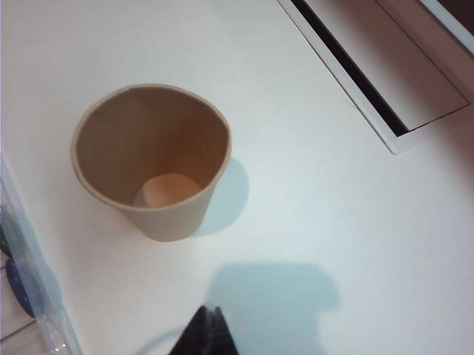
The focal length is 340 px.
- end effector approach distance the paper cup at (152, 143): 13.3 centimeters
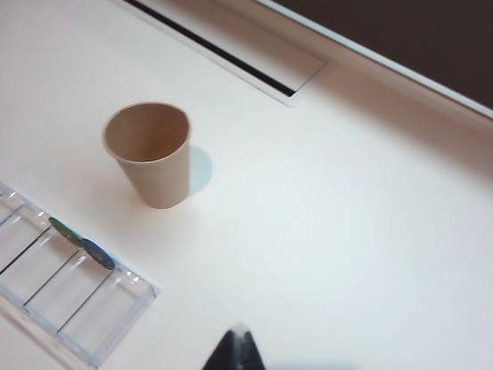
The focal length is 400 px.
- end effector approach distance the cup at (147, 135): 30.4 centimeters
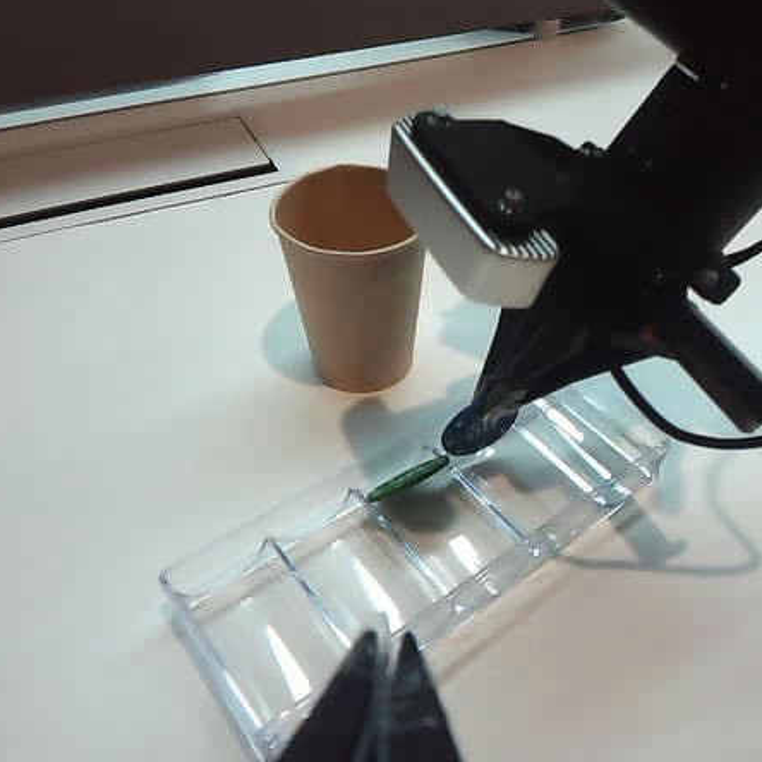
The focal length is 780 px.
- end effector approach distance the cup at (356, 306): 24.7 centimeters
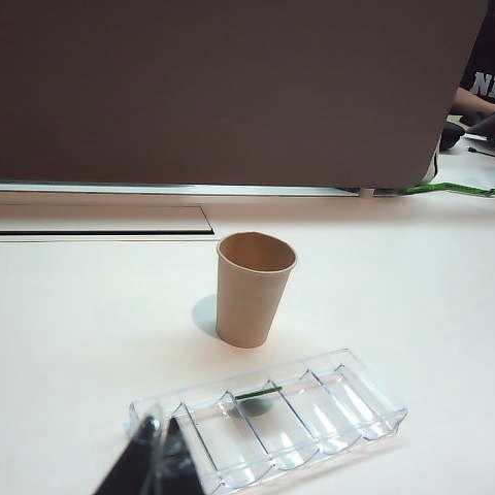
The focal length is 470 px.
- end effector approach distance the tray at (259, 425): 18.6 centimeters
